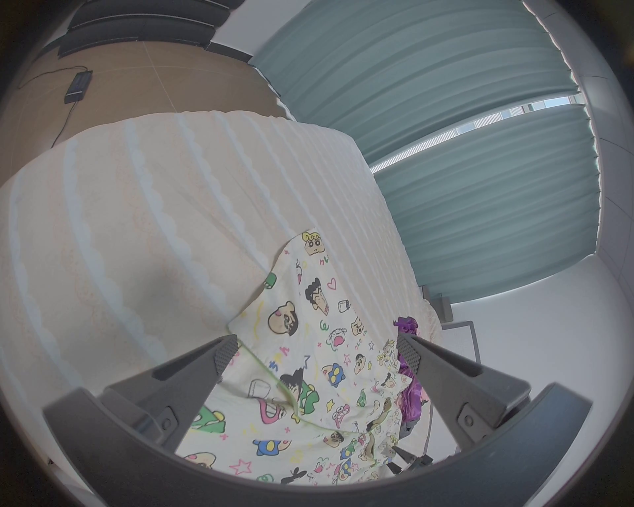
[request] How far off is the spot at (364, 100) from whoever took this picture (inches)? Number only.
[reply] 40.9
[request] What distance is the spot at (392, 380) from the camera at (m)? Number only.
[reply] 0.389
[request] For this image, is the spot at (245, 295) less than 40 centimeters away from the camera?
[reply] Yes
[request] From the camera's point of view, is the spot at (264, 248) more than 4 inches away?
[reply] Yes
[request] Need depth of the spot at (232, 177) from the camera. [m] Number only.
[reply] 0.214
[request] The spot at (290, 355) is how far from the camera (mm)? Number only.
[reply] 175
